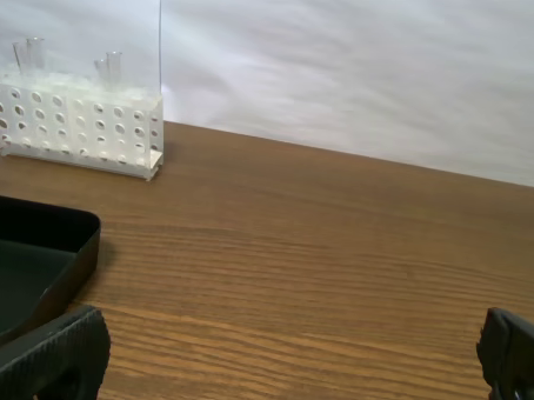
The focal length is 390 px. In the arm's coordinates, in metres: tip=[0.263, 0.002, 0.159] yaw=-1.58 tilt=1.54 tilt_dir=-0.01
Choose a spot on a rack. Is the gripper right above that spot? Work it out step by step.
Rack: pixel (77, 121)
Spot straight below the gripper: below the image
Offset right in the image ≈ -0.235 m
Offset up in the image ≈ 0.345 m
Image right, in the arm's axes = (cos(yaw), sin(yaw)) = (cos(-1.58), sin(-1.58)) = (-0.009, -1.000)
Image up, in the arm's axes = (-sin(yaw), cos(yaw)) = (1.000, -0.009)
Move = offset right × image right + offset up × image up = -0.235 × (-0.009, -1.000) + 0.345 × (1.000, -0.009) = (0.347, 0.232) m
Goal = tip + move = (0.263, 0.002) + (0.347, 0.232) = (0.610, 0.234) m
Distance to move = √(0.347² + 0.232²) = 0.417 m
Lined up (within 0.02 m)? 0.417 ≥ 0.02, so no
